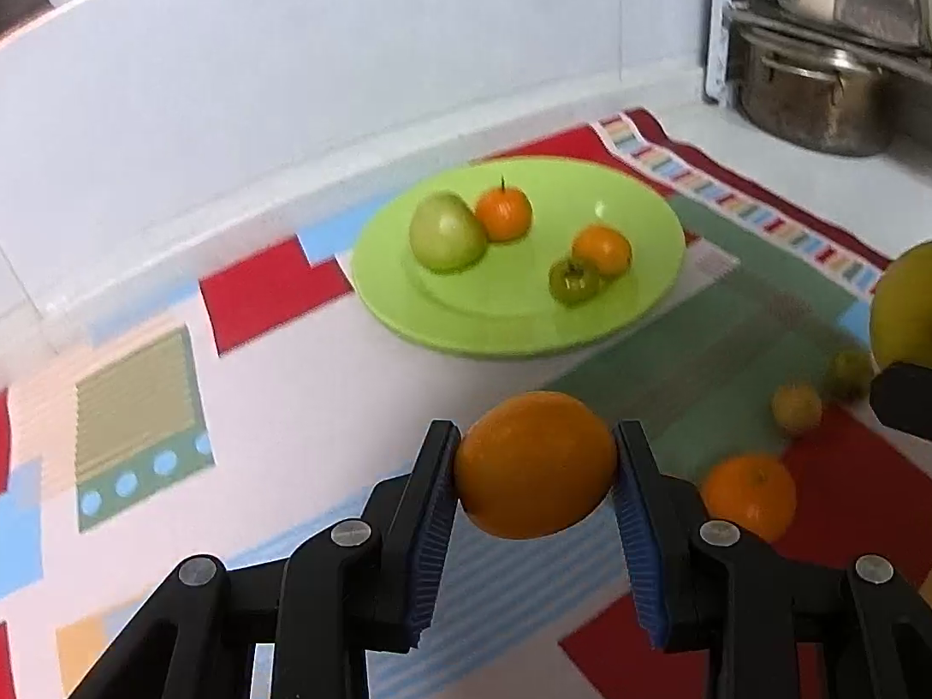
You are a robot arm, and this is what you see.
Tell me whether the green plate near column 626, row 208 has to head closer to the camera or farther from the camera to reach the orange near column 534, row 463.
closer

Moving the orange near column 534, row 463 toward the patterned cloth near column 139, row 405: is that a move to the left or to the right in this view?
left

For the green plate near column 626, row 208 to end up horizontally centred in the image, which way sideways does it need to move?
left

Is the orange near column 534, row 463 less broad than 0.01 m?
no

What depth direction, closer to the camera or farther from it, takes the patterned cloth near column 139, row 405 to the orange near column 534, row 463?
closer

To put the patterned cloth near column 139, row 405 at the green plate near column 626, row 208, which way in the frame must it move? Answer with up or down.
up

